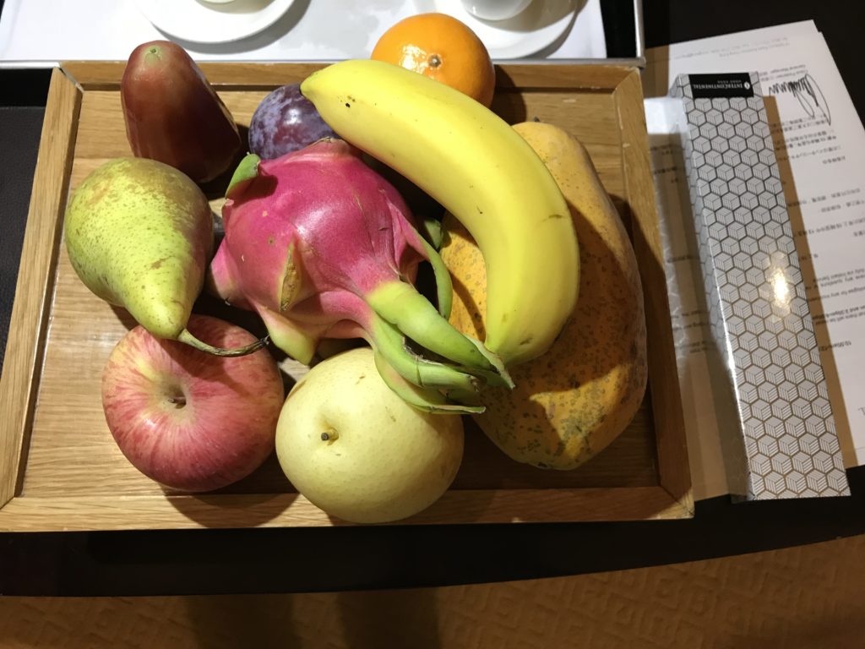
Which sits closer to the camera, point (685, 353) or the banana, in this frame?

banana

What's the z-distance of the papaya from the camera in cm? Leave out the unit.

36.3

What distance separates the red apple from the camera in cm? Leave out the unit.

36.6

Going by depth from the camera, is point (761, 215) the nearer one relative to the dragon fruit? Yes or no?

No

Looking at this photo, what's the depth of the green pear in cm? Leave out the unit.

35.9

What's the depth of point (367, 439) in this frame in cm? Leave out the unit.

34.2

